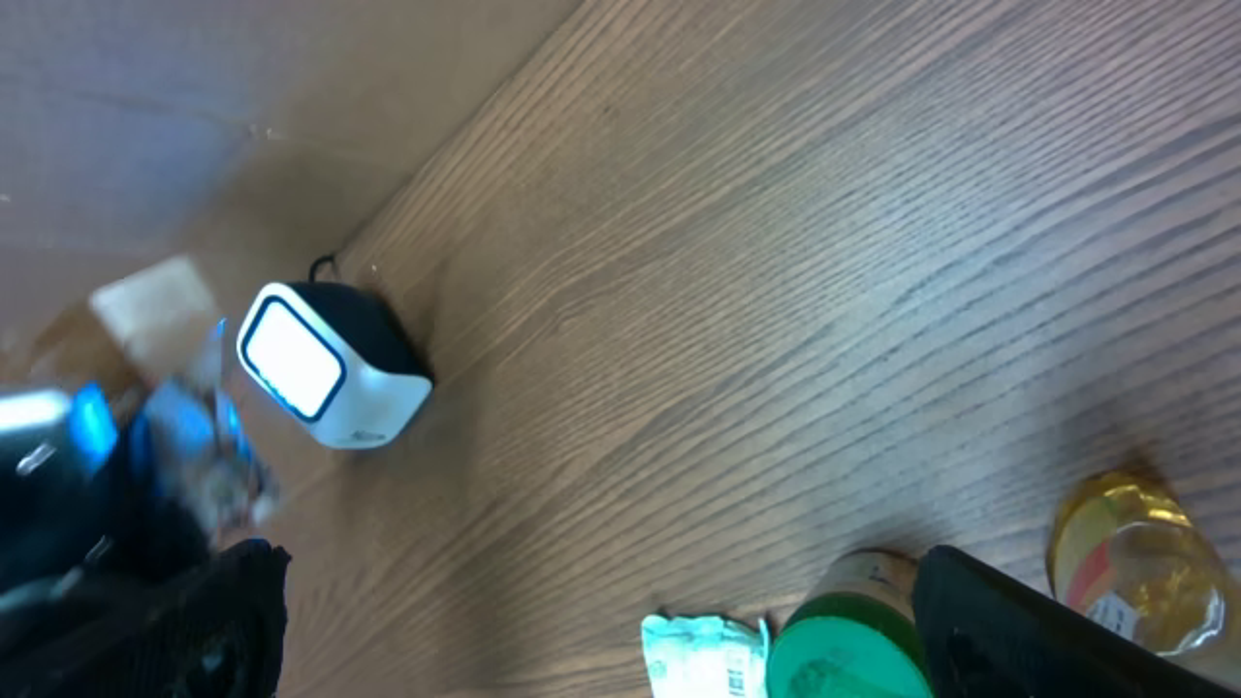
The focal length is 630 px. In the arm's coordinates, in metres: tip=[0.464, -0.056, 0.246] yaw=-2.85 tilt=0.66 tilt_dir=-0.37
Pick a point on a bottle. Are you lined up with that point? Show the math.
Bottle: pixel (1135, 565)
Going straight down, the gripper lands at: (886, 402)
Error right in the image ≈ 0.088 m
Error up in the image ≈ -0.039 m
Image right, in the arm's axes = (cos(yaw), sin(yaw)) = (cos(-2.85), sin(-2.85)) = (-0.958, -0.287)
Image up, in the arm's axes = (-sin(yaw), cos(yaw)) = (0.287, -0.958)
Move = error right · image right + error up · image up = 0.088 · (-0.958, -0.287) + (-0.039) · (0.287, -0.958) = (-0.095, 0.012) m
Goal = tip + move = (0.464, -0.056) + (-0.095, 0.012) = (0.369, -0.044) m
Distance to move = √((-0.095)² + 0.012²) = 0.096 m
Lined up (within 0.02 m)? 0.096 ≥ 0.02, so no
